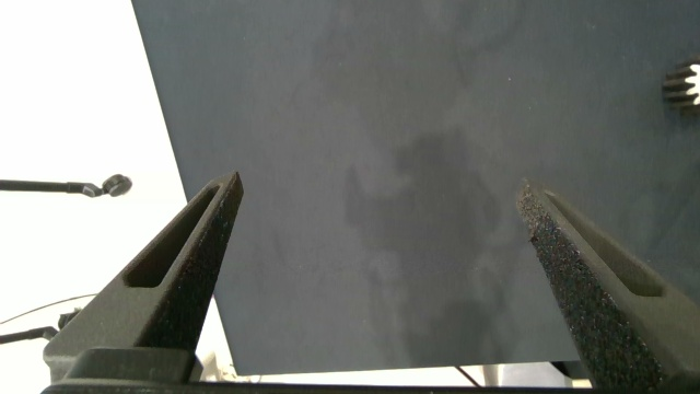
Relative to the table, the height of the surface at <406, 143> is 0 mm.
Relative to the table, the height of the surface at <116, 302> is 264 mm.
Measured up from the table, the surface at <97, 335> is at 270 mm.
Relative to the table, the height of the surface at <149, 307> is 263 mm.
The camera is 317 mm above the table.
